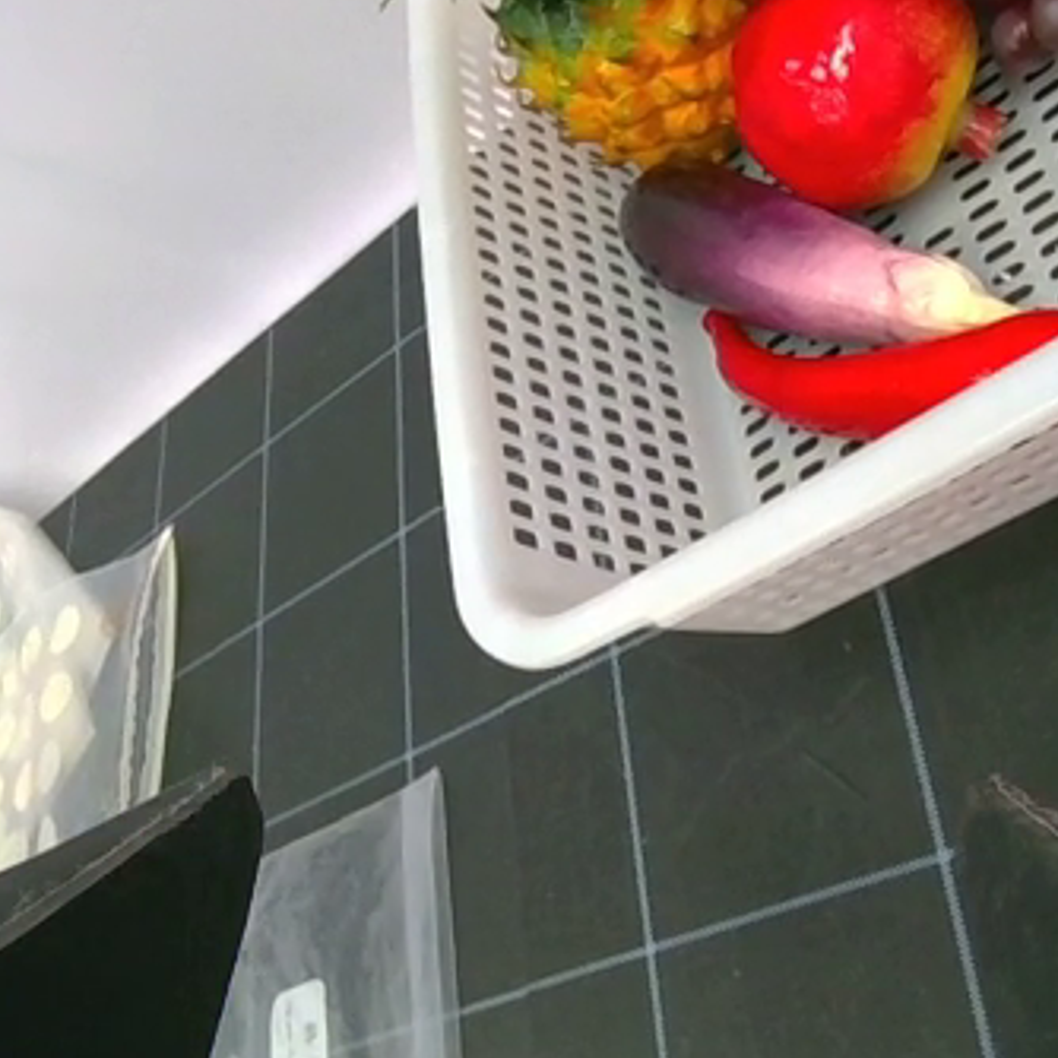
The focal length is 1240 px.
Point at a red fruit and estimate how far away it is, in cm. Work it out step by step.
Pixel: (856, 55)
Edges: (746, 22), (959, 128)
Apparent span = sqrt((959 - 746)^2 + (128 - 22)^2) = 238 px
Physical span: about 7.2 cm
Distance from the camera = focal length * physical span / apparent span = 1240 * 7.2 / 238 = 37.5 cm
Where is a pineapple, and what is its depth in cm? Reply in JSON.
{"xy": [616, 39], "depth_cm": 40.2}
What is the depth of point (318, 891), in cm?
51.0
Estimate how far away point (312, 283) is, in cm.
67.3
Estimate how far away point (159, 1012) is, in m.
0.117
